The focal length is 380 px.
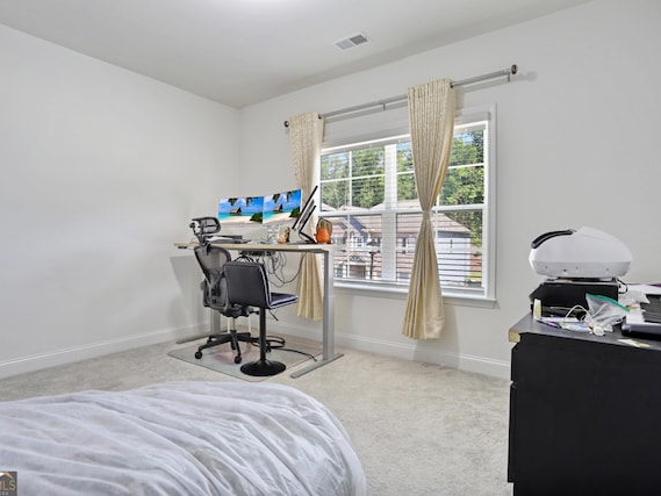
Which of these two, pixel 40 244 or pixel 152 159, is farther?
pixel 152 159

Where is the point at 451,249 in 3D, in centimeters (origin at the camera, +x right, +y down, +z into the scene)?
(99, 1, 318)

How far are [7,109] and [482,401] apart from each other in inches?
154

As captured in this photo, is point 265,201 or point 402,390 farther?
point 265,201

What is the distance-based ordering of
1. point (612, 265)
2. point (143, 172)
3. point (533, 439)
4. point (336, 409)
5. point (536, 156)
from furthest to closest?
1. point (143, 172)
2. point (536, 156)
3. point (336, 409)
4. point (612, 265)
5. point (533, 439)

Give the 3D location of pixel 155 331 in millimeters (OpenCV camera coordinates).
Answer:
(-1733, 825, 3692)

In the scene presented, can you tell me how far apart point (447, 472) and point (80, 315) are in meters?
3.04

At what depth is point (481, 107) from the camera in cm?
296

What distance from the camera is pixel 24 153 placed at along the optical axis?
2816 millimetres

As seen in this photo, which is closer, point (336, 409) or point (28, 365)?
point (336, 409)

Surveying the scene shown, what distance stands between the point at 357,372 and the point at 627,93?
8.52 ft

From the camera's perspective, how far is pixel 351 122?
3.66m

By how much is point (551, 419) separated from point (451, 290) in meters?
2.08

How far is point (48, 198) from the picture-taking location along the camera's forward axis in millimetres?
2952

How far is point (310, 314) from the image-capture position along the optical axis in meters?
3.80

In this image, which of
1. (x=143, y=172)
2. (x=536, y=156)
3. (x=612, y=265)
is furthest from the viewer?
(x=143, y=172)

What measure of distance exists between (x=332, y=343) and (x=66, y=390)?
77.2 inches

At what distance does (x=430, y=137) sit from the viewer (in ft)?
10.1

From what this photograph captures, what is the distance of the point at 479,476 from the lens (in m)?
1.70

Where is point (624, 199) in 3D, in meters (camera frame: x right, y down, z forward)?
(1.86, -0.31, 2.50)

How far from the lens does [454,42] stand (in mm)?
3054

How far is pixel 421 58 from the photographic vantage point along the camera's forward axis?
3.22m

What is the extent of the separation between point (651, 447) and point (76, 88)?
4058 mm
